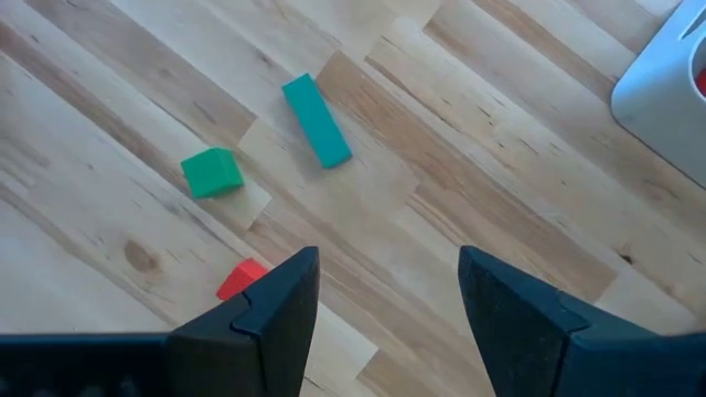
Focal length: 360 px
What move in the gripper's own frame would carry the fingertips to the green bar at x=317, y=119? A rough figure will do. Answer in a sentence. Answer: It's 4 cm to the left, 2 cm up and 19 cm forward.
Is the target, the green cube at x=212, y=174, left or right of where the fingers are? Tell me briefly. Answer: Should be left.
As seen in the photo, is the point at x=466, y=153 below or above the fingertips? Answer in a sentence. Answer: The point at x=466, y=153 appears above the fingertips in the photo.
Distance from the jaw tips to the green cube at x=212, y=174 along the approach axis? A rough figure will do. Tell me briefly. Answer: Close to 16 cm.
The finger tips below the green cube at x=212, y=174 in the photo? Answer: Yes.
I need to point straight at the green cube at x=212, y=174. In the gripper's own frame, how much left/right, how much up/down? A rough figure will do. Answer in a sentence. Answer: The sideways and vertical offset from the gripper's axis to the green cube at x=212, y=174 is 12 cm to the left and 2 cm down.
